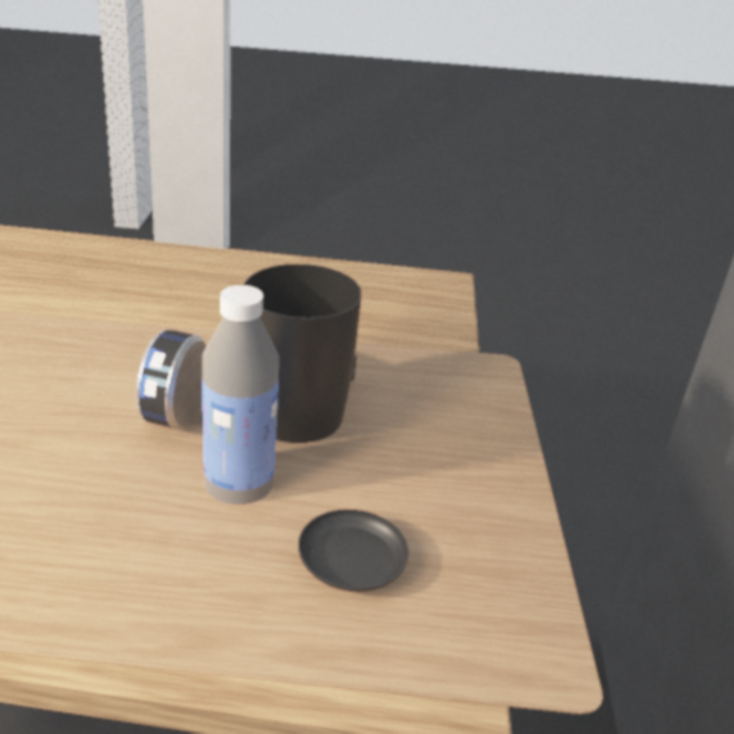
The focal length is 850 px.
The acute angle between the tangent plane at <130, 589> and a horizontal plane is 0 degrees.
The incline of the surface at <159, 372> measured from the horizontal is 50 degrees.
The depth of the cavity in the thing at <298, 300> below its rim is 0.12 meters.
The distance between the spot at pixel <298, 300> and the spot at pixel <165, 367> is 0.14 meters.
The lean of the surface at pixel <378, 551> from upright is 90 degrees.
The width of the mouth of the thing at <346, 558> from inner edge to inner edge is 0.08 meters.
